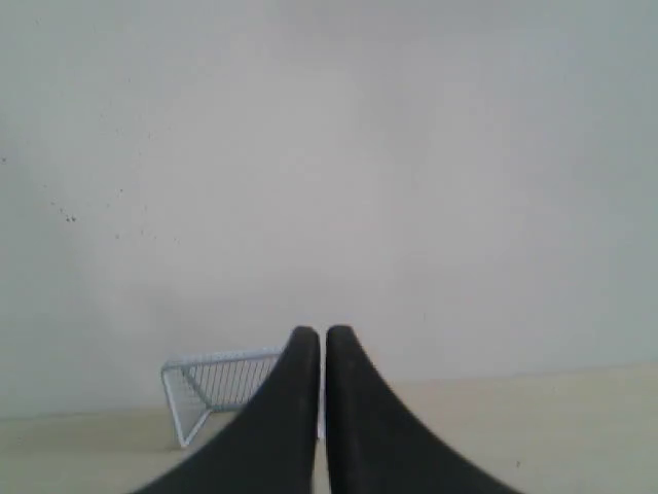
Between point (175, 339) and point (564, 101), the lens is nearest to point (564, 101).
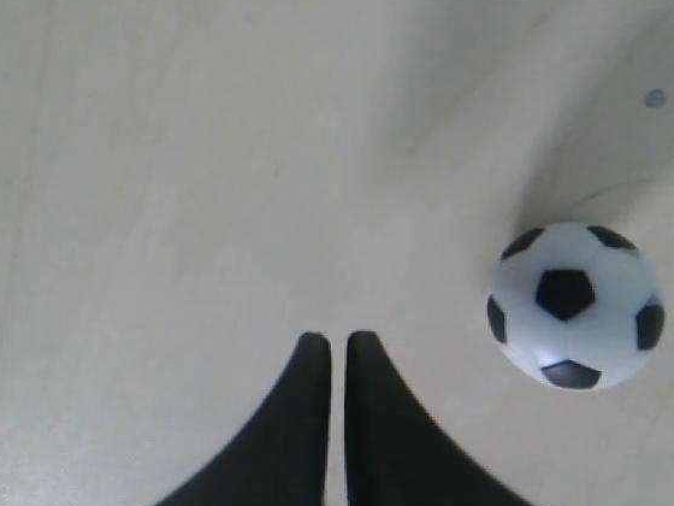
Between point (72, 345) and point (268, 437), the lens is nearest to point (268, 437).
